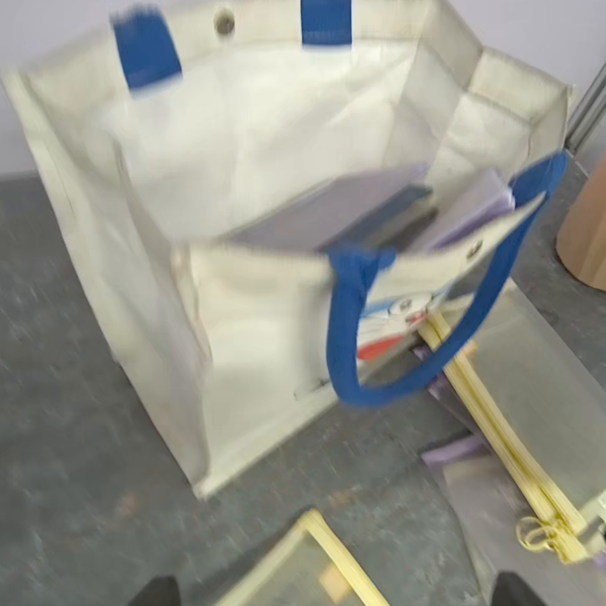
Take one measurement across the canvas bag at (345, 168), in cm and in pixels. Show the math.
Real size ≈ 34.5 cm
Opposite edges: (85, 293), (545, 73)
Apparent size = √((545 - 85)² + (293 - 73)²) = 510 px
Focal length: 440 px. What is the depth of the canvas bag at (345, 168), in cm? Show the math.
Depth = focal length × real size / apparent size = 440 × 34.5 / 510 = 29.8 cm
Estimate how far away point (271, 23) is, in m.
0.310
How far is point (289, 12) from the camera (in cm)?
30.9
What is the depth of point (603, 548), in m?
0.363
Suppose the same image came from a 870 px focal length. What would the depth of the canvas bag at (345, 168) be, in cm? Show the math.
Depth = focal length × real size / apparent size = 870 × 34.5 / 510 = 58.9 cm
